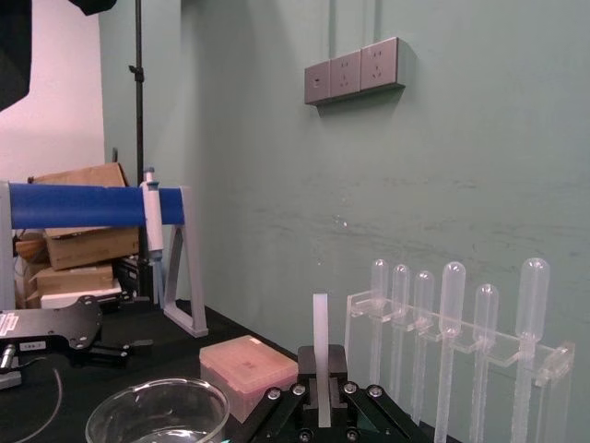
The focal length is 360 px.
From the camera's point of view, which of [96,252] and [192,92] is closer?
[192,92]

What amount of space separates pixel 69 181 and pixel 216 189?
80.5cm

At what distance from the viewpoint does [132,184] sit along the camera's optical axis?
2022 millimetres

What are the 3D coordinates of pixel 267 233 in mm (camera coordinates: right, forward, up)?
(-92, 1090, -17)

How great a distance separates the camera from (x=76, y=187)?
1.861 feet

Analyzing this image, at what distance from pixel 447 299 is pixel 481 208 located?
441 millimetres

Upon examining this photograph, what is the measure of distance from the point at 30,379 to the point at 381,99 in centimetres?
77.4

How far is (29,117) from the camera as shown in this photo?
2.141m

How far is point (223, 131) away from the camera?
123.8cm

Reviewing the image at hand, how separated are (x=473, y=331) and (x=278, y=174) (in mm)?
835

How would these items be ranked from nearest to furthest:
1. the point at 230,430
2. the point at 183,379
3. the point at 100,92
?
the point at 183,379
the point at 230,430
the point at 100,92

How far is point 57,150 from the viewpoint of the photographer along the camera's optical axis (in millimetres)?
2246

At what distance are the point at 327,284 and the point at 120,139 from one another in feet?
5.912

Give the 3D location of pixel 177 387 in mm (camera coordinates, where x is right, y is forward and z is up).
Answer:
(-100, 298, -132)

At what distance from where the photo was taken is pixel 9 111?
208.4 cm

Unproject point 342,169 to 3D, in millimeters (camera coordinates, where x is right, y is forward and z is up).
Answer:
(103, 855, 136)

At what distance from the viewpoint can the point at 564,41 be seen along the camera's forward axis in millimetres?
525

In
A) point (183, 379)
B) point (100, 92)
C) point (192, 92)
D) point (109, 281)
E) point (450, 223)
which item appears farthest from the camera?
point (100, 92)

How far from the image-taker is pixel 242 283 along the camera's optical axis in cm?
121.2

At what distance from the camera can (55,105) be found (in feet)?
7.260

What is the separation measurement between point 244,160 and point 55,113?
176.6 centimetres

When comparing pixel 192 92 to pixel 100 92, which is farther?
pixel 100 92

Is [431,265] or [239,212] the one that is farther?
[239,212]
